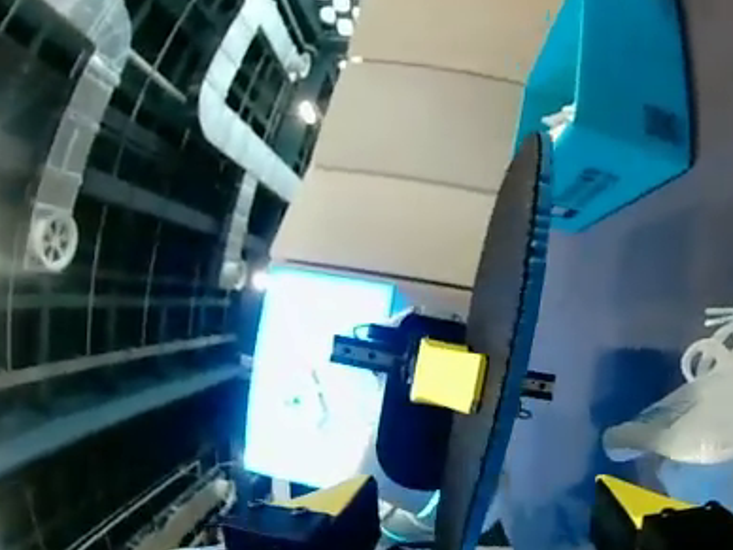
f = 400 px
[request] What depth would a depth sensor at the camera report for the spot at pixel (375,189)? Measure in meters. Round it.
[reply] Around 2.2 metres.
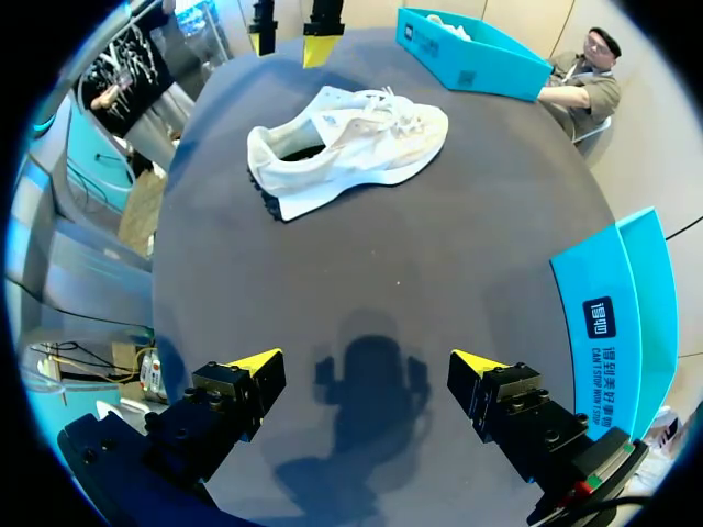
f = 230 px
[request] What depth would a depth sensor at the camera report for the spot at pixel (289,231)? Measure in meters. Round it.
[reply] Around 0.3 metres.
